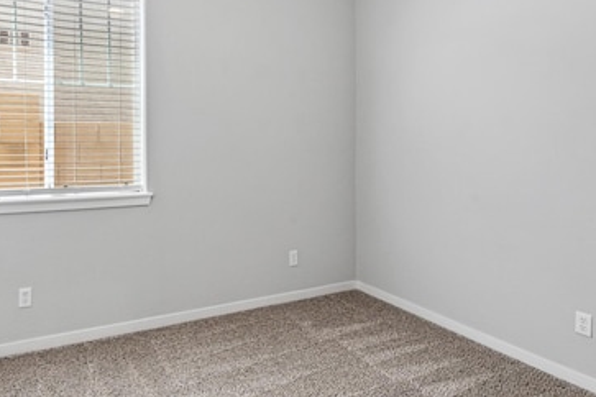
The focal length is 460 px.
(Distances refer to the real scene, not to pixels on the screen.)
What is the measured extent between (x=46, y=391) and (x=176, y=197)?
133 cm

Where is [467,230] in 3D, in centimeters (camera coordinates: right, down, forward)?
(104, 18, 322)

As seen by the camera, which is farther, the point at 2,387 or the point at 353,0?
the point at 353,0

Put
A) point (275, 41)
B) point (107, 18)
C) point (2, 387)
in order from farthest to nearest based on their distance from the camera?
point (275, 41), point (107, 18), point (2, 387)

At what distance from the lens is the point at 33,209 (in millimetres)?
2512

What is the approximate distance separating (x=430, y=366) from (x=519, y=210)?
102 centimetres

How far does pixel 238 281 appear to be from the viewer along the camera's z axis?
3448 millimetres

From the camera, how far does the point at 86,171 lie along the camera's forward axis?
2.74m

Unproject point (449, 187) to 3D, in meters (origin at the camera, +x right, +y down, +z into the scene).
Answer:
(0.97, -0.09, 3.30)

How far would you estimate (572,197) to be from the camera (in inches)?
106

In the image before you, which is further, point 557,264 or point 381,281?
point 381,281

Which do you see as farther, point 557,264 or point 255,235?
point 255,235

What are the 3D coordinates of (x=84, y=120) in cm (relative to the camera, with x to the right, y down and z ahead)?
(-134, -49, 269)

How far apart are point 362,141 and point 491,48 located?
123 cm

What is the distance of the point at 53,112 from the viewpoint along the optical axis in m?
2.57

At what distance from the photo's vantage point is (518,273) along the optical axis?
2.99m

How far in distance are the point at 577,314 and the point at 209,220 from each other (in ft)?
6.99

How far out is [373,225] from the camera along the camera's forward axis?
3.90m

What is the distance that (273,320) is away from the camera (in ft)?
11.0

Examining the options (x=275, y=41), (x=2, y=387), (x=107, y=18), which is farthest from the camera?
(x=275, y=41)

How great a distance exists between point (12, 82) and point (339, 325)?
2.61 metres

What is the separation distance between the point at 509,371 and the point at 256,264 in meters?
1.63

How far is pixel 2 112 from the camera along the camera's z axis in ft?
7.88
